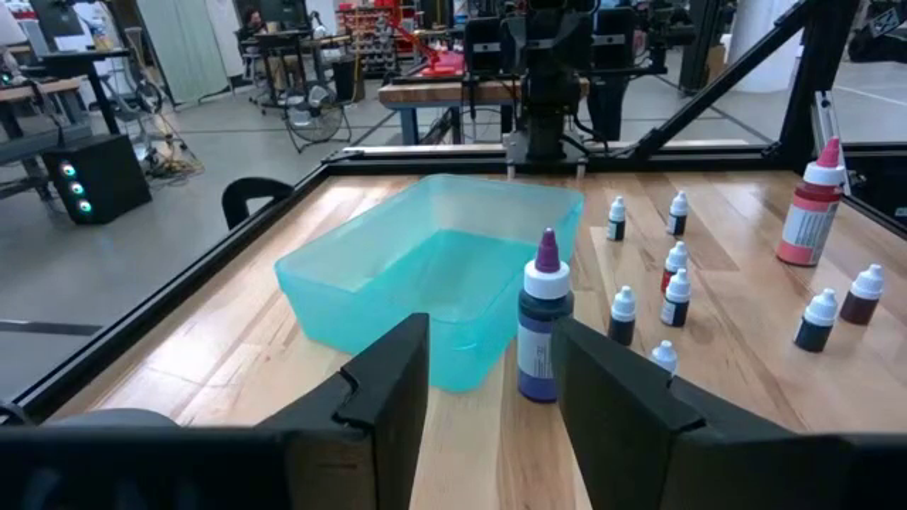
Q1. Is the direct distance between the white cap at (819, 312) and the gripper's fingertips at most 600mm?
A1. Yes

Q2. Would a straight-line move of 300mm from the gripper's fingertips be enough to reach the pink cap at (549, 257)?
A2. Yes

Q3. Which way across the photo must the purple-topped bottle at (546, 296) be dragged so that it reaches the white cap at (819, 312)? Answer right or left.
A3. Right

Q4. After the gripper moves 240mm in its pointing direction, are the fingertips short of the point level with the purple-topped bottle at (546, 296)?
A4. No

